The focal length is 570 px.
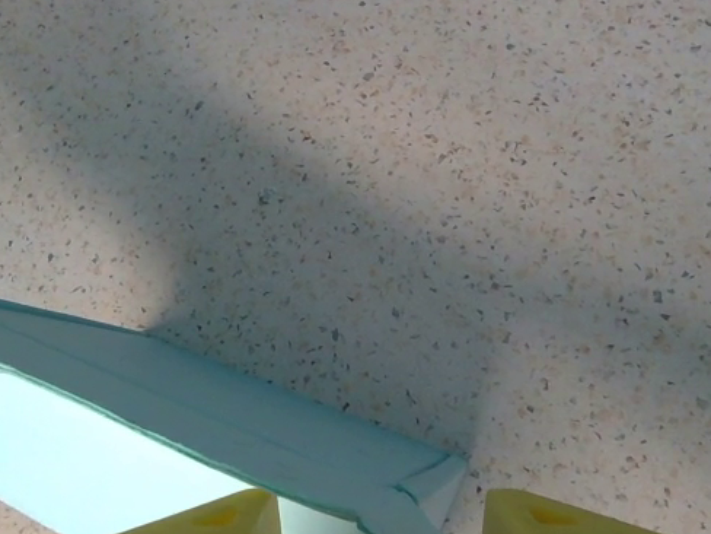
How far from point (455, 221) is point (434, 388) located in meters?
0.068

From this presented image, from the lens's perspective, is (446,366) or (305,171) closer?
(446,366)

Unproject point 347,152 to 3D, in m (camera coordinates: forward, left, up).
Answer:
(0.256, 0.003, 0.050)

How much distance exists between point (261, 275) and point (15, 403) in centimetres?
12.4

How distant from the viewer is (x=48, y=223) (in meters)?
0.293

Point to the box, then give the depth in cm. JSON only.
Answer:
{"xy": [79, 431], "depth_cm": 13.1}

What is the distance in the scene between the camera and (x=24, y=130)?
1.033 ft

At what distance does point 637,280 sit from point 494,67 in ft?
0.354

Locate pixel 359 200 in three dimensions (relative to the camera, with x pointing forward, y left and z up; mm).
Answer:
(248, -2, 28)

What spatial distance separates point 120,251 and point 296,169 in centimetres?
9.4

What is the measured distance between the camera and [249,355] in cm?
24.3

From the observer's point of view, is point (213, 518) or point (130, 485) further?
point (130, 485)

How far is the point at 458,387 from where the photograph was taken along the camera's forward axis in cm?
21.6

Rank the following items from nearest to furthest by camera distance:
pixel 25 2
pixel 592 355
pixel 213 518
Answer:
pixel 213 518 → pixel 592 355 → pixel 25 2

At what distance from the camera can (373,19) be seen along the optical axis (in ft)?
0.890

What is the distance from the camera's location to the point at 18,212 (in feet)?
0.986

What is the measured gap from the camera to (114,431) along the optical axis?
12.8 cm

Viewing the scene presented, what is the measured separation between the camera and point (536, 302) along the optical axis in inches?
8.51
